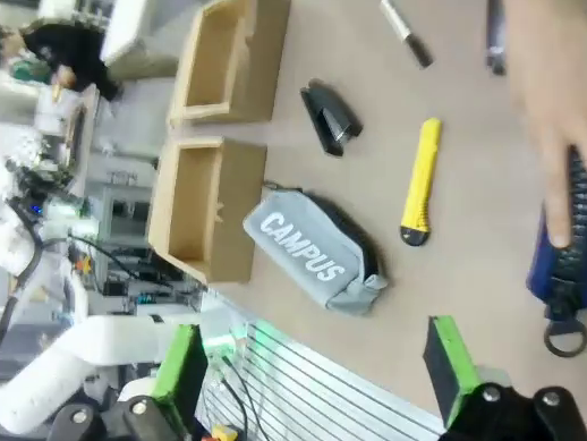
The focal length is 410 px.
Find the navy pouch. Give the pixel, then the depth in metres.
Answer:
(576, 255), 0.265 metres

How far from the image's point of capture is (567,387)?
0.999 feet

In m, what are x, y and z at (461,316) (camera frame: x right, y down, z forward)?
(0.180, 0.103, 0.404)

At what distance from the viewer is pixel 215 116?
2.259ft

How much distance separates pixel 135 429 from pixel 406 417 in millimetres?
611

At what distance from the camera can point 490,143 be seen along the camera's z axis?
0.394 metres

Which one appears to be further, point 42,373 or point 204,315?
point 204,315

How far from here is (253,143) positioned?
72.9cm

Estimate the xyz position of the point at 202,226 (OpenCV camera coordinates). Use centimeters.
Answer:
(-19.0, 1.2, 83.7)

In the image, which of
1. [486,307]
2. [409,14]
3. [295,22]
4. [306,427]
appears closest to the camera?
[486,307]

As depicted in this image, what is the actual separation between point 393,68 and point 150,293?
2.373m

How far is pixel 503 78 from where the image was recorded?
1.256ft

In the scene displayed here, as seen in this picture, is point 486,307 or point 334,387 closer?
point 486,307

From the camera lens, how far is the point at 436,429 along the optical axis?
0.543 meters

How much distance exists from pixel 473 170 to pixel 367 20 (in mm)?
280

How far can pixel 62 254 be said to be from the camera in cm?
270.4

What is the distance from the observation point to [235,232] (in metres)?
0.669

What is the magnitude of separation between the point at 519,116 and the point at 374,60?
0.226m
